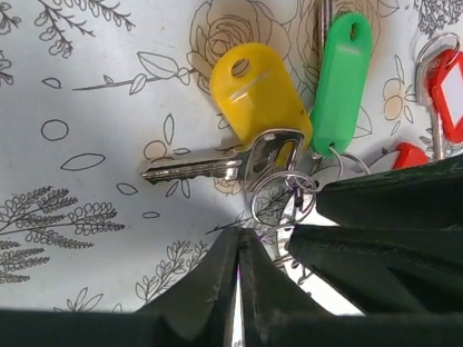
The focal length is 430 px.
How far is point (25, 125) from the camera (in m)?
0.10
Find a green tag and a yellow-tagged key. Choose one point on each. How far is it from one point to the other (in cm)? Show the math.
Green tag: at (347, 49), depth: about 14.1 cm
Yellow-tagged key: at (256, 97), depth: about 12.3 cm
Offset in the image plane: about 3.6 cm
Depth offset = 14.1 - 12.3 = 1.8 cm
Straight-line distance = sqrt(offset in the image plane^2 + depth offset^2) = sqrt(3.6^2 + 1.8^2) = 4.0 cm
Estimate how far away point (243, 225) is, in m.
0.15
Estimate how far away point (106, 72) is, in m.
0.11
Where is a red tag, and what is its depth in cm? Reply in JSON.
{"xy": [452, 91], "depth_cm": 18.2}
